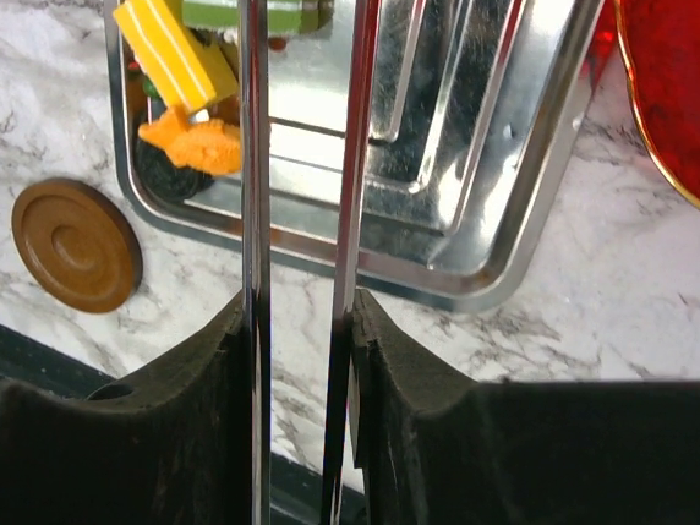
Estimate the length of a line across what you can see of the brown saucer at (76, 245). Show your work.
True size ≈ 10.8 cm
Edges: (23, 190), (129, 297)
Size in pixels = √((129 − 23)² + (297 − 190)²) = 151 px
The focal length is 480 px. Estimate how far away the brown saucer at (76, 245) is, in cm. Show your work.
Distance from the camera = focal length × true size ÷ size in pixels = 480 × 10.8 ÷ 151 = 34.3 cm
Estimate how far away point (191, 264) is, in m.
0.34
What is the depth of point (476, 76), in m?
0.24
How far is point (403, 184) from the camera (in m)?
0.27
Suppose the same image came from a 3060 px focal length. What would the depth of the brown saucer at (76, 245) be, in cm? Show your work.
Distance from the camera = focal length × true size ÷ size in pixels = 3060 × 10.8 ÷ 151 = 218.9 cm
